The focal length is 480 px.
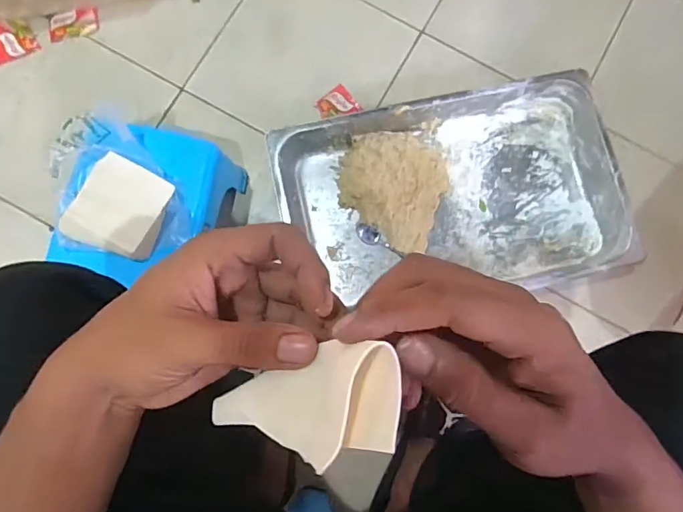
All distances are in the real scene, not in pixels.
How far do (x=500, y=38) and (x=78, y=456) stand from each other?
0.871 m

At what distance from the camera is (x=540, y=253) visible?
765 mm

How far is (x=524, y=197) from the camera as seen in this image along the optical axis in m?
0.782

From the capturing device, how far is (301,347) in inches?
8.75

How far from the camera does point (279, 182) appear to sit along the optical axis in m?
0.740

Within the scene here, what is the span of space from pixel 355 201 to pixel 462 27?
37.9cm

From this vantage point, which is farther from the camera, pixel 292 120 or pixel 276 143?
pixel 292 120

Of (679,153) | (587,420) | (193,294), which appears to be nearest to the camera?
(587,420)

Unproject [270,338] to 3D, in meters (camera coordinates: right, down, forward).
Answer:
(-0.032, 0.038, 0.222)

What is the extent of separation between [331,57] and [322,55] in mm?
16

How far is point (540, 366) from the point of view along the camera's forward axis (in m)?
0.190

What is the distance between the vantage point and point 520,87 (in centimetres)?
75.4

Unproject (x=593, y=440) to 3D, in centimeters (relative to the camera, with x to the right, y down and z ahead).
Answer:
(11.3, 8.2, 20.9)

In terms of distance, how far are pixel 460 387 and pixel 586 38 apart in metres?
0.885

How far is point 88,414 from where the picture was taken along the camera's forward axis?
0.841 ft

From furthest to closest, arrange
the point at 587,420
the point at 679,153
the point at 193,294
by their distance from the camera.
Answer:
the point at 679,153 → the point at 193,294 → the point at 587,420

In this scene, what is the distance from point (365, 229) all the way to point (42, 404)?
55.7 centimetres

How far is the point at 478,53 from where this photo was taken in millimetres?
823

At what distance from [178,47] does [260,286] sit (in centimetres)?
72.1

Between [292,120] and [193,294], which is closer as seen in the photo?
[193,294]

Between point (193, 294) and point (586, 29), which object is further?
point (586, 29)

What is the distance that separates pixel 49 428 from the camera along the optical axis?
261mm

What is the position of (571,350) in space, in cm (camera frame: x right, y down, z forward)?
(9.7, 4.0, 19.6)
